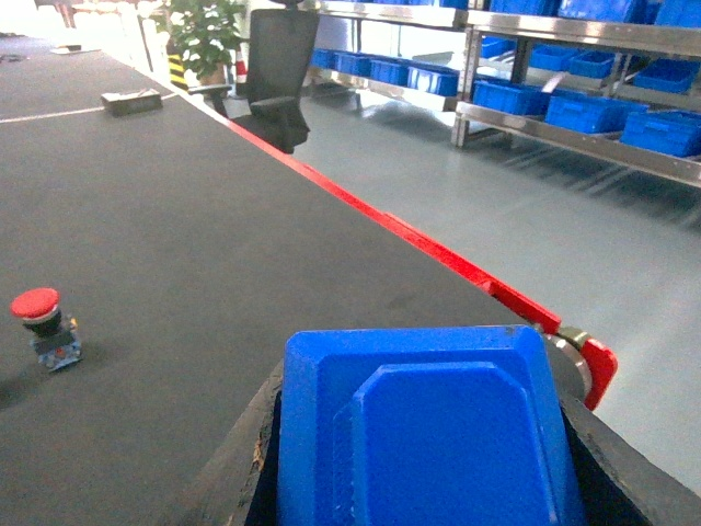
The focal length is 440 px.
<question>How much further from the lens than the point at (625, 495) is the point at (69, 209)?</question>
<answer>66.9 centimeters.</answer>
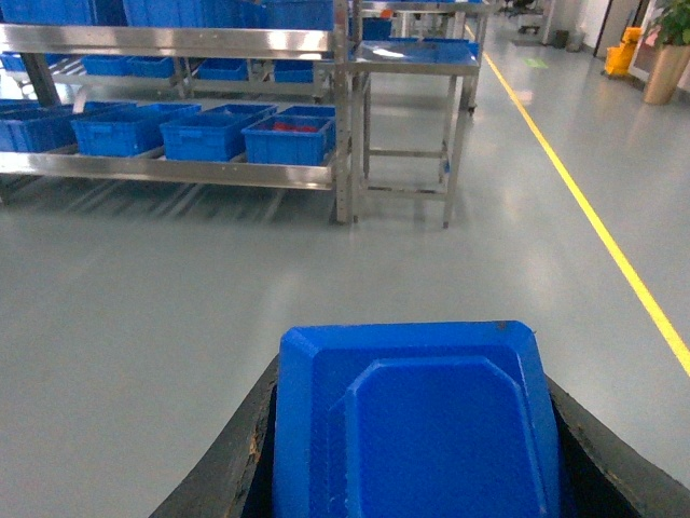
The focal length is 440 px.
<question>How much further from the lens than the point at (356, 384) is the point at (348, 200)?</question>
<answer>218.2 centimeters.</answer>
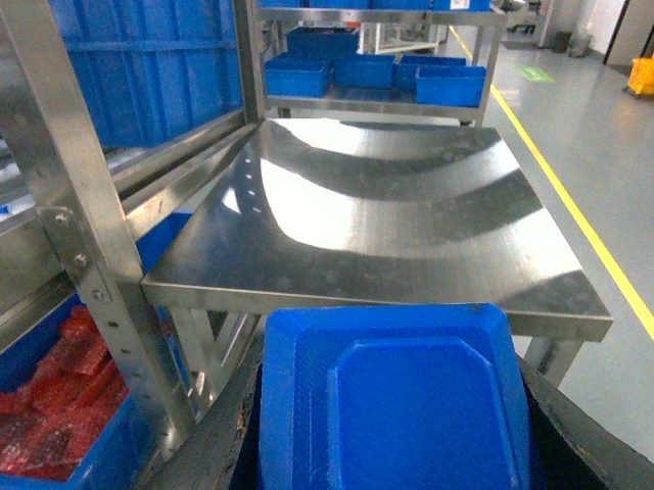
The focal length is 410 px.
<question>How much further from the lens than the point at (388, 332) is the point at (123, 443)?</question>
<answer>58.5 centimeters.</answer>
